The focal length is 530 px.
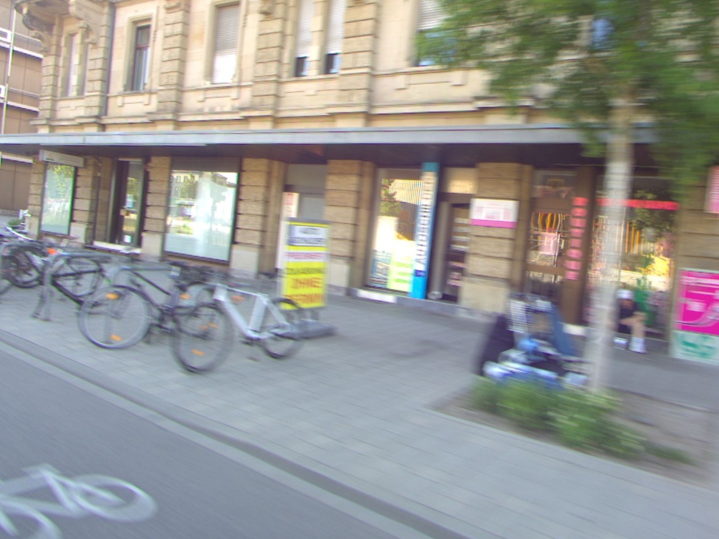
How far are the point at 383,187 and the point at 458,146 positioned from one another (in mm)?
4082

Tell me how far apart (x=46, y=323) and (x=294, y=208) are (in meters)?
7.82

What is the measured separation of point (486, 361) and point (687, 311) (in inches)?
167

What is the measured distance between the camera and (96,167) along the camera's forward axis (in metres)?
19.3

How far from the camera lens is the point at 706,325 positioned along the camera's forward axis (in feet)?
25.6

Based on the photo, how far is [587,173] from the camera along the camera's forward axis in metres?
9.49

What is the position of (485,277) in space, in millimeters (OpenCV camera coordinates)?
(2557, 152, 10563)

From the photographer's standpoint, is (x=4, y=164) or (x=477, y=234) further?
(x=4, y=164)

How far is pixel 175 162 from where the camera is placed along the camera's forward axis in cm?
1644

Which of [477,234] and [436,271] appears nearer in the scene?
[477,234]

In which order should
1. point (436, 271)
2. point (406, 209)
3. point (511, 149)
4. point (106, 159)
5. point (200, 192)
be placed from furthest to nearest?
point (106, 159), point (200, 192), point (406, 209), point (436, 271), point (511, 149)

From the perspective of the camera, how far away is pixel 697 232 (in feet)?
27.1

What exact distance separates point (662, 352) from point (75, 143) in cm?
1629

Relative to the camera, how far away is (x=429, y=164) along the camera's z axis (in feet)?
37.9

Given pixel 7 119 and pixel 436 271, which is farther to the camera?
pixel 7 119

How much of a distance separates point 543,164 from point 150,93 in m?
13.2

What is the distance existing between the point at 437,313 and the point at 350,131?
12.9 ft

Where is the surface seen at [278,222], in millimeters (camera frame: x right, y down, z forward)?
(-2116, -1215, 14648)

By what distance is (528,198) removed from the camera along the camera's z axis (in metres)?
10.3

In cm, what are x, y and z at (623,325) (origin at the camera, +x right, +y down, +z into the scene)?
(465, 95, 891)

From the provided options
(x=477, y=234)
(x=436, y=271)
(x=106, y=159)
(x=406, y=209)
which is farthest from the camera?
(x=106, y=159)

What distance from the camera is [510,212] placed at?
33.4ft

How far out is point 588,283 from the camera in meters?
9.72
